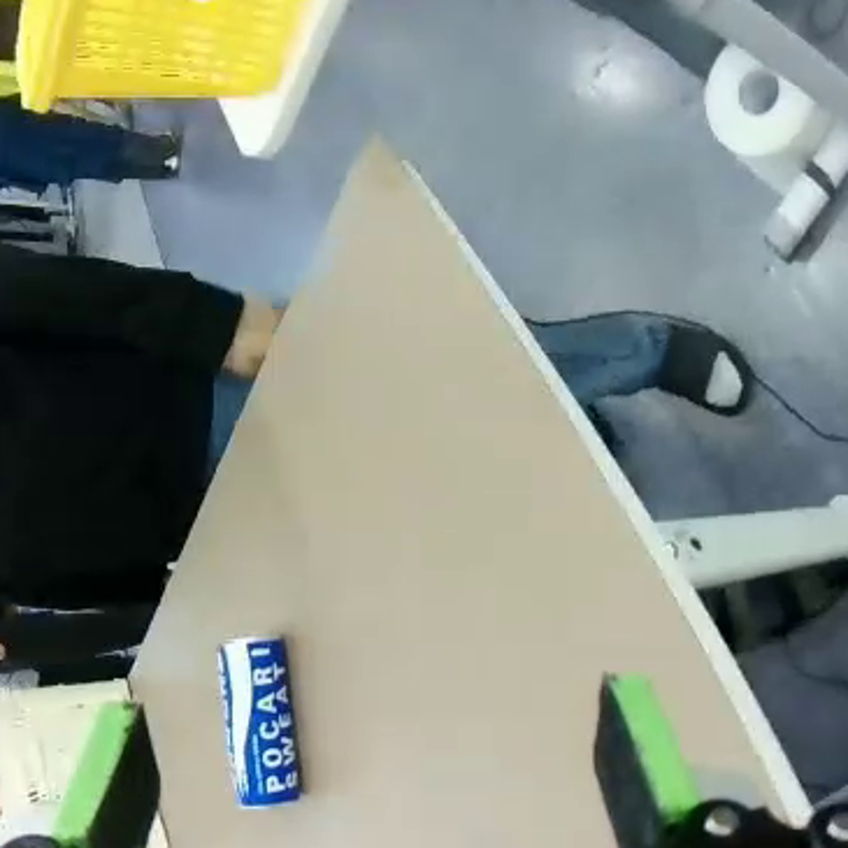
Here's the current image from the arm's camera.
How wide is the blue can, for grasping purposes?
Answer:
about 5.1cm
